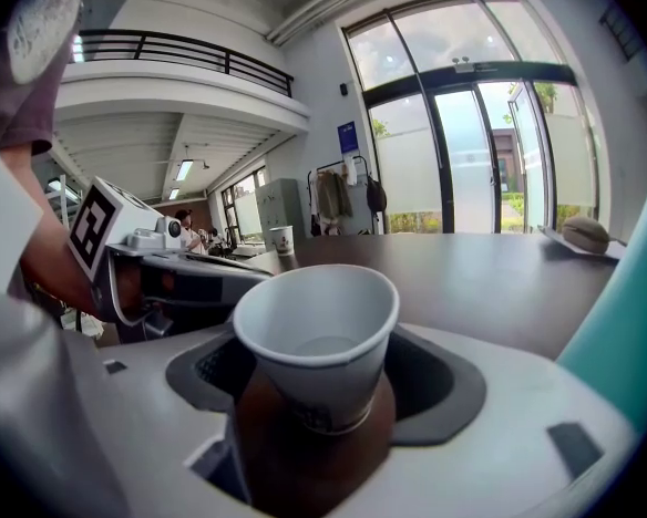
hey which is further back, the spot at [256, 236] or the spot at [287, 168]
=> spot at [256, 236]
Relative to the camera, is the spot at [303, 196] nearer than the spot at [315, 179]? (yes/no)
=> no
Give me the depth of the spot at [312, 102]. Use m. Roughly is fine.
=> 2.2
Distance of the spot at [223, 141] from the lens, in m? Roughly is fine.
=> 2.6
How far into the scene is the spot at [276, 175], counting from the camera, in m? Roughly is fine.
=> 3.4
